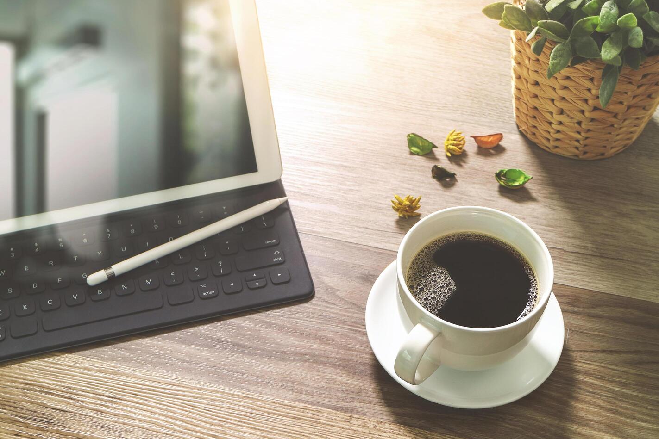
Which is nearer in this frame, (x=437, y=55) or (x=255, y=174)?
(x=255, y=174)

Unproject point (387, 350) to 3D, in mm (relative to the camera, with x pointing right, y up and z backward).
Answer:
(54, -121, -513)

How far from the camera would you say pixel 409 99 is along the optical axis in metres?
0.76

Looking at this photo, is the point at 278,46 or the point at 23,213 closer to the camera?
the point at 23,213

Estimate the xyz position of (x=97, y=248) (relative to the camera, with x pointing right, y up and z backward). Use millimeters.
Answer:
(-246, -30, -588)

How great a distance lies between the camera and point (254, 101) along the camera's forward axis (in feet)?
1.99

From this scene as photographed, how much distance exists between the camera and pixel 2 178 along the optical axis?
0.57 m

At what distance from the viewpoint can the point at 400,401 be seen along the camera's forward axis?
1.64 ft

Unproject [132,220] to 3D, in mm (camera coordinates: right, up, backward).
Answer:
(-217, -1, -611)

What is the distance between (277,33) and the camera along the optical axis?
2.78 ft

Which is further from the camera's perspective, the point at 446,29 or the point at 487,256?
the point at 446,29

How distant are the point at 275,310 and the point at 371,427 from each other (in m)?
0.15

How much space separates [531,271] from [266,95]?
1.08 feet

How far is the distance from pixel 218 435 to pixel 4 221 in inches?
12.5

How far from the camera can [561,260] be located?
0.60 metres

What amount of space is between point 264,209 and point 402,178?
18cm

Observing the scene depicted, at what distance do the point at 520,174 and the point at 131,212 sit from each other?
1.48ft

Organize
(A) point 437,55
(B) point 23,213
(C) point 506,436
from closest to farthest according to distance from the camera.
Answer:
(C) point 506,436
(B) point 23,213
(A) point 437,55

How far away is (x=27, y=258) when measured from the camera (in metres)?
0.58

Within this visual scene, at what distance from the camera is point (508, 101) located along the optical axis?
76 centimetres

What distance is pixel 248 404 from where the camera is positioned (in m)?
0.50

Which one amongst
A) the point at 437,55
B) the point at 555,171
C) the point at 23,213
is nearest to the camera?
the point at 23,213

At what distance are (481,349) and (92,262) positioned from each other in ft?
1.30
